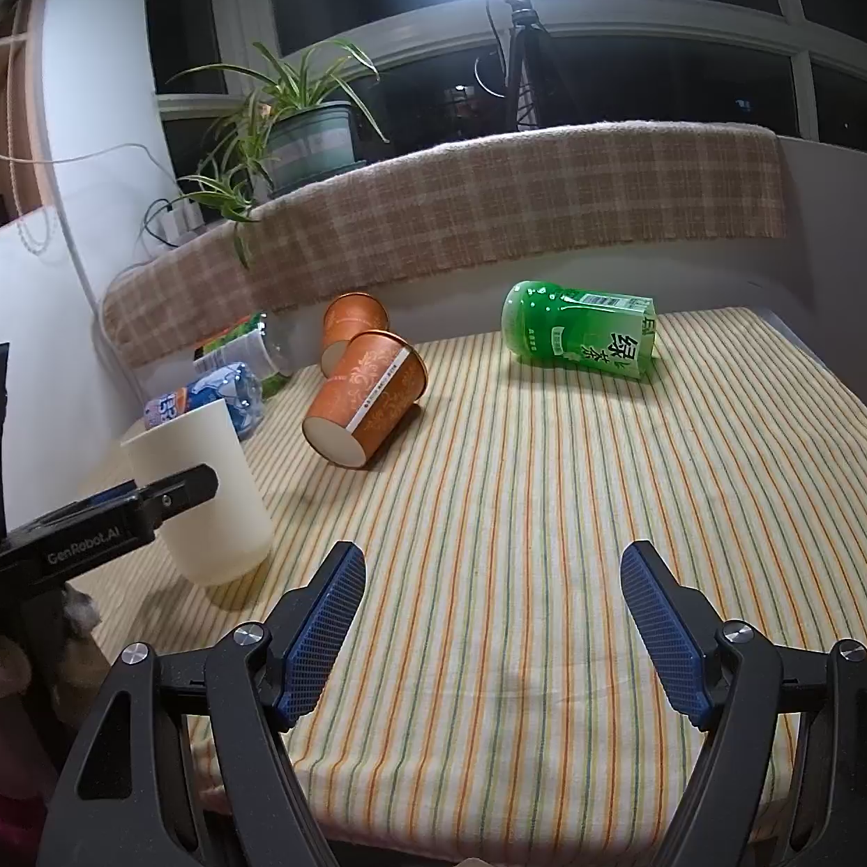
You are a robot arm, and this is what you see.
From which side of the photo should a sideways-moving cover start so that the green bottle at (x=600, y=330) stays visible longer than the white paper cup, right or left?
Left.
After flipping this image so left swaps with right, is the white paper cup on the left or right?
Right.
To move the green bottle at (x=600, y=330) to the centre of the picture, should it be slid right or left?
Left.
